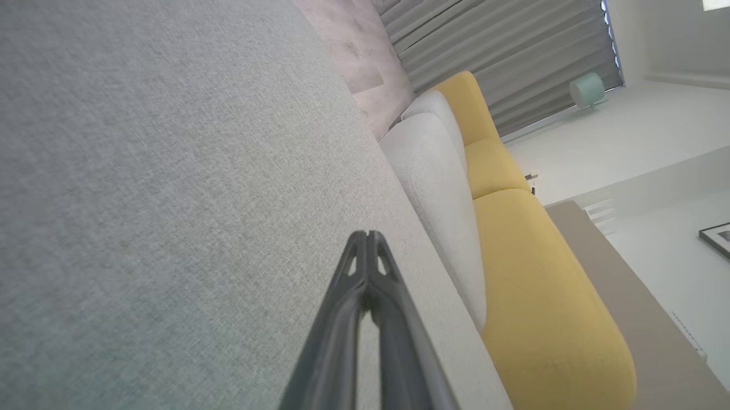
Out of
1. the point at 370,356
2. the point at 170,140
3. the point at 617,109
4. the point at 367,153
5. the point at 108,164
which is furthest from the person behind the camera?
the point at 617,109

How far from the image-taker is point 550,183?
6.565 feet

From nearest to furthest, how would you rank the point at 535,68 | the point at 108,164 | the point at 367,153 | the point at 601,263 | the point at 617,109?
the point at 108,164 → the point at 367,153 → the point at 601,263 → the point at 617,109 → the point at 535,68

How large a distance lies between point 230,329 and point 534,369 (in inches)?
34.53

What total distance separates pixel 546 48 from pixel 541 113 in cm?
67.5

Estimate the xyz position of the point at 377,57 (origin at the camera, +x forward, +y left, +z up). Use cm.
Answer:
(230.4, -10.4, 133.5)

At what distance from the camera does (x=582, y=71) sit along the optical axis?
2.891m

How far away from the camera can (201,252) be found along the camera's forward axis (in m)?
0.130

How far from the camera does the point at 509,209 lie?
1.399m

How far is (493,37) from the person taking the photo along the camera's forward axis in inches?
115.97

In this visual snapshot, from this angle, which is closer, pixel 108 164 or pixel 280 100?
pixel 108 164

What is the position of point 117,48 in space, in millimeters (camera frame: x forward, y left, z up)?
(129, 121, 83)

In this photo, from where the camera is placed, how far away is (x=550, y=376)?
0.722 metres

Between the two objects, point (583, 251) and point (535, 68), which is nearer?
point (583, 251)

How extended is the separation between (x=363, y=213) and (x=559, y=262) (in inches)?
39.79

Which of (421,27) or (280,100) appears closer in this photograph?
(280,100)

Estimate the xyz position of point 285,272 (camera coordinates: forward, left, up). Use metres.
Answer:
(0.167, 0.048, -0.033)

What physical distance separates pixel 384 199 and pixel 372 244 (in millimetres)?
236

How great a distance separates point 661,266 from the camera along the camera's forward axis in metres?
1.338

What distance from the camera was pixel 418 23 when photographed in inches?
119.99

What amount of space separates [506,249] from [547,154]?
5.776 ft

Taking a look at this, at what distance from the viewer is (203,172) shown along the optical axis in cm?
14.4

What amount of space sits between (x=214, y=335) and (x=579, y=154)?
271.0cm
